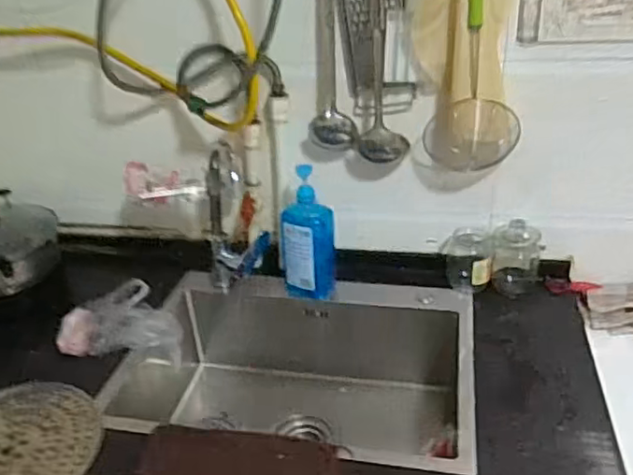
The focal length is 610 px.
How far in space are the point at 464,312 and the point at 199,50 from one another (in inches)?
27.21

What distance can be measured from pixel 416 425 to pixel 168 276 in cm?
65.4

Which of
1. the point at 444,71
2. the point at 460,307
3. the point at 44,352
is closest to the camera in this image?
the point at 444,71

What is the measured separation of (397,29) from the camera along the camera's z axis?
1034 mm

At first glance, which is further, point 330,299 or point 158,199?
point 330,299

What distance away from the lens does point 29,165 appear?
1.336 metres

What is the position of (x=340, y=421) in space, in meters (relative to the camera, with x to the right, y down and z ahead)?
(0.053, 0.403, 1.342)

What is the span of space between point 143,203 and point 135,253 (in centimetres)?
33.2

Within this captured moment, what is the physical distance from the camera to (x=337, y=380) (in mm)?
1343

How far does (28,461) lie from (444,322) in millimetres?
789

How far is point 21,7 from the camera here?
3.791ft

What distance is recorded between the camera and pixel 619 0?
0.984m

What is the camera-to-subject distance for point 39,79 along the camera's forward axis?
123.9 cm

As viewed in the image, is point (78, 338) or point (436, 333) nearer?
point (78, 338)

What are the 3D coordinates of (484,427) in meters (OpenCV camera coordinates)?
(0.252, 0.285, 0.918)

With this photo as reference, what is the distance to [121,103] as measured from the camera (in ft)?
4.029

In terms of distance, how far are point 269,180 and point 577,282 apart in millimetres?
657

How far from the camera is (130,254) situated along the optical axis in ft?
4.630

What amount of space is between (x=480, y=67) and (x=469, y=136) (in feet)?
0.376

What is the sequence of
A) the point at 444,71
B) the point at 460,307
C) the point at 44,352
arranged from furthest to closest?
the point at 44,352, the point at 460,307, the point at 444,71

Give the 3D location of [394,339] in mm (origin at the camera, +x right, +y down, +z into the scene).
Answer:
(166, 220, 1314)

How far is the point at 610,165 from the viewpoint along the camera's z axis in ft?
3.828

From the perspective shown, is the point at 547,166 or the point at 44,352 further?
the point at 44,352
